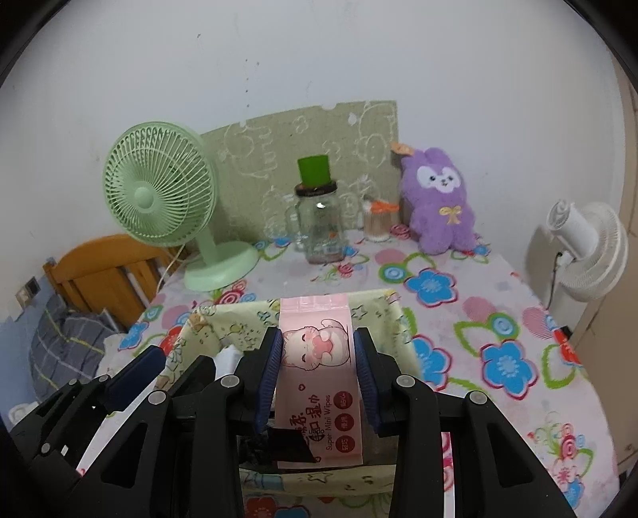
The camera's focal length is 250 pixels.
How much further from the lens than the spot at [495, 272] is the spot at [245, 281]? No need to be exact. Write numbers in words. four inches
Is the distance from the camera to the spot at [374, 419] greater than the distance to the spot at [471, 383]? Yes or no? no
How far does the camera sit from the spot at [229, 340]? No need to be exact. Write numbers in words. nine inches
Estimate how far from the lens the spot at [135, 145] is. No need to be exact. Write numbers in words. ten inches
camera to the spot at [278, 67] distance pls
No need to be exact. Write numbers in words. fourteen inches
